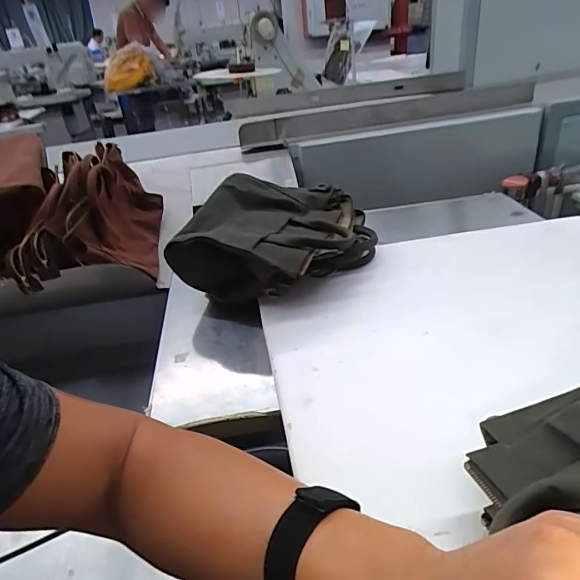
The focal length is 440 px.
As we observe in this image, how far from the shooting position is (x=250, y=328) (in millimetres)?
603

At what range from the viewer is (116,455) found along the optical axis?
1.007 ft

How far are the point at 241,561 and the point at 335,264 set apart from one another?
424 millimetres

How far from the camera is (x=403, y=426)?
44.1cm

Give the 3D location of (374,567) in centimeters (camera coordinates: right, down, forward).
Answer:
(4.0, 13.1, 21.0)

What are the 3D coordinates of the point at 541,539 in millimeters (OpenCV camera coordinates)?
(89, 88, 157)

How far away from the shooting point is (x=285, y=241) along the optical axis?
593 millimetres

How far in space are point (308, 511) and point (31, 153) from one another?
93.7 centimetres

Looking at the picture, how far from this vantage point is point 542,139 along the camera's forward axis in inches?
47.69

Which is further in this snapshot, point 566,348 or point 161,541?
point 566,348

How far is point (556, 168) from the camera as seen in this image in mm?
1096

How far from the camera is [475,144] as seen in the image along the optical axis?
121.6 centimetres

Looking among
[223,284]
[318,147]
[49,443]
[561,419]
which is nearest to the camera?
[49,443]

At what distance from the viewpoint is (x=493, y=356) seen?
0.482 m

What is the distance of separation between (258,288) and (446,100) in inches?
39.83

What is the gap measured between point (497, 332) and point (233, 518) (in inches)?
14.85

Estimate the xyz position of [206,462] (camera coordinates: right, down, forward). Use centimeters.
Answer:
(-5.6, 11.7, 29.9)

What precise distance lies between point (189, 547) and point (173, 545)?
1.3cm

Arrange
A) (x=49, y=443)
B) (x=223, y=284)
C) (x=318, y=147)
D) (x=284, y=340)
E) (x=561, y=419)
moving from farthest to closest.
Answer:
(x=318, y=147) > (x=223, y=284) > (x=284, y=340) > (x=561, y=419) > (x=49, y=443)

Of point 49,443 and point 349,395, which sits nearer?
point 49,443

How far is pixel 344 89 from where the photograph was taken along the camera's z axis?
154.4 cm

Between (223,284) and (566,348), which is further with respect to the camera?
(223,284)

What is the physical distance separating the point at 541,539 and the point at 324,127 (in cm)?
118.6
